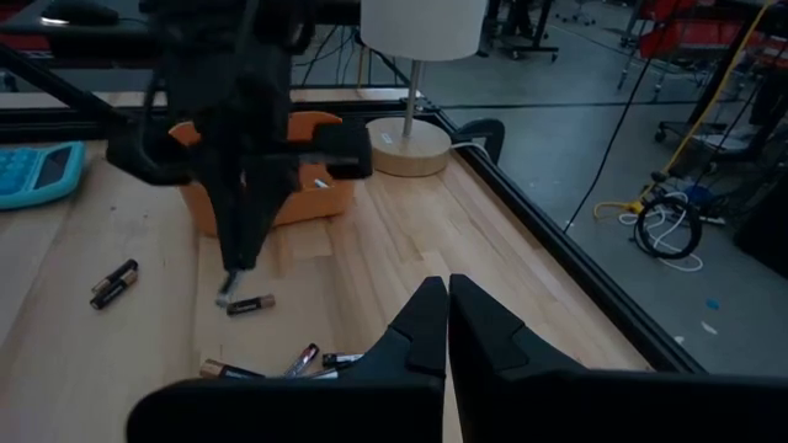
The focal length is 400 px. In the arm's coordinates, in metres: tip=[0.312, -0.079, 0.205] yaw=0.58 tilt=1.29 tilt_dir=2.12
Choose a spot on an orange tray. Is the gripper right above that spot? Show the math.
Orange tray: at (315, 202)
Where the gripper would land: below the image
Error right in the image ≈ -0.085 m
Error up in the image ≈ 0.302 m
Image right, in the arm's axes = (cos(yaw), sin(yaw)) = (cos(0.58), sin(0.58)) = (0.836, 0.548)
Image up, in the arm's axes = (-sin(yaw), cos(yaw)) = (-0.548, 0.836)
Move = error right · image right + error up · image up = -0.085 · (0.836, 0.548) + 0.302 · (-0.548, 0.836) = (-0.237, 0.206) m
Goal = tip + move = (0.312, -0.079) + (-0.237, 0.206) = (0.075, 0.127) m
Distance to move = √((-0.237)² + 0.206²) = 0.314 m
Lined up (within 0.02 m)? 0.314 ≥ 0.02, so no
